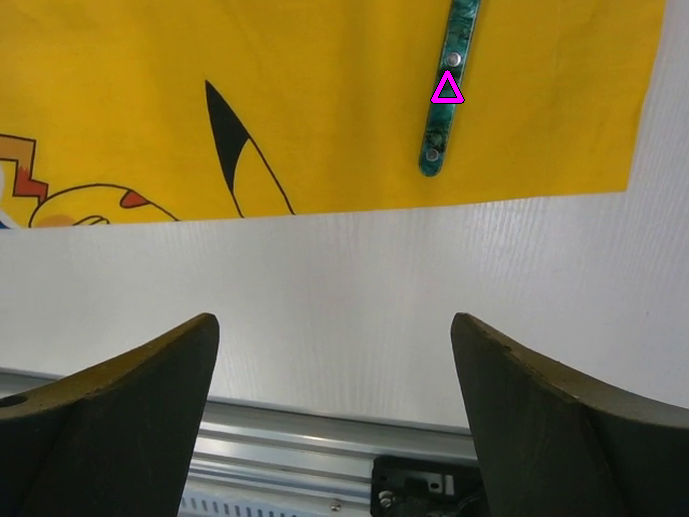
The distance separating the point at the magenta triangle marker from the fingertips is 13 cm.
